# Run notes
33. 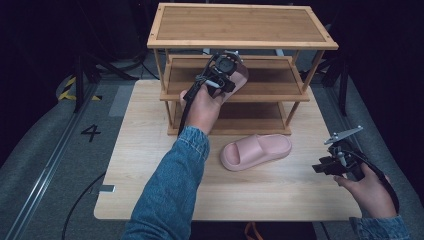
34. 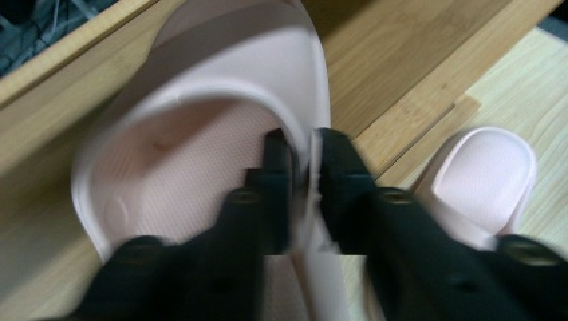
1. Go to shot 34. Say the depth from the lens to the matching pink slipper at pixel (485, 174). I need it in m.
0.296
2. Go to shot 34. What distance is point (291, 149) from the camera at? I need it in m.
0.103
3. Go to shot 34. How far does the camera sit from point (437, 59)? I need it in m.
0.169
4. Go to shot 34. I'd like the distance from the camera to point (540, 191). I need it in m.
0.311
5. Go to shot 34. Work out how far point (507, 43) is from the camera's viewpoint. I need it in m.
0.165
